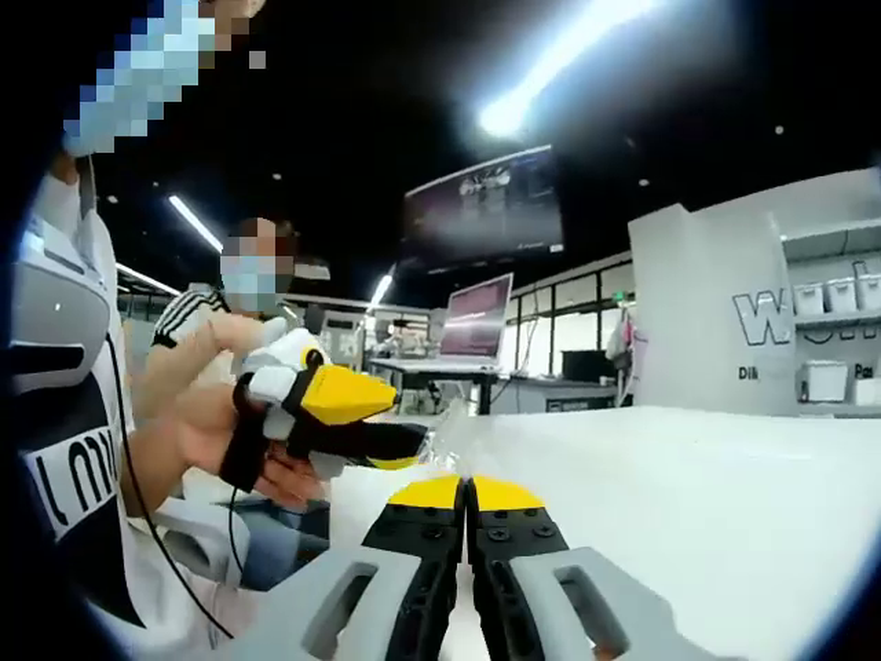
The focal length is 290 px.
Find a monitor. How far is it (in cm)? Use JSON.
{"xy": [475, 309], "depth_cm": 86.7}
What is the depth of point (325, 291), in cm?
525.5
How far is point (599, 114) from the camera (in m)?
1.45
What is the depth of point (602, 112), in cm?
141.5
